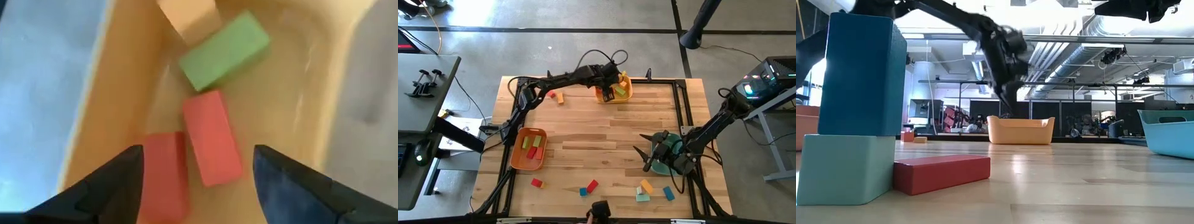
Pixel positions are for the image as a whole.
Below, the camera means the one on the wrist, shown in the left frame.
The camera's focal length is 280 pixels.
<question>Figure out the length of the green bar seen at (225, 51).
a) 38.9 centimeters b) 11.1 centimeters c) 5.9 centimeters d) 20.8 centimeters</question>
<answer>c) 5.9 centimeters</answer>
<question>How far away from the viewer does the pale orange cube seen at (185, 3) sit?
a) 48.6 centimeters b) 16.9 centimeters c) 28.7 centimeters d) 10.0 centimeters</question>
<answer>b) 16.9 centimeters</answer>
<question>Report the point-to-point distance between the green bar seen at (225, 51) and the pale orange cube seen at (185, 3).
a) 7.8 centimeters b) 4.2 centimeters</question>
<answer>b) 4.2 centimeters</answer>
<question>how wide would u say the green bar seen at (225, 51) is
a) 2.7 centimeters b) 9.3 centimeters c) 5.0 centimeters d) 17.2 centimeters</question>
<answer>a) 2.7 centimeters</answer>
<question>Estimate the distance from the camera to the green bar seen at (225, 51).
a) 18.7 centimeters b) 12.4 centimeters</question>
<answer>a) 18.7 centimeters</answer>
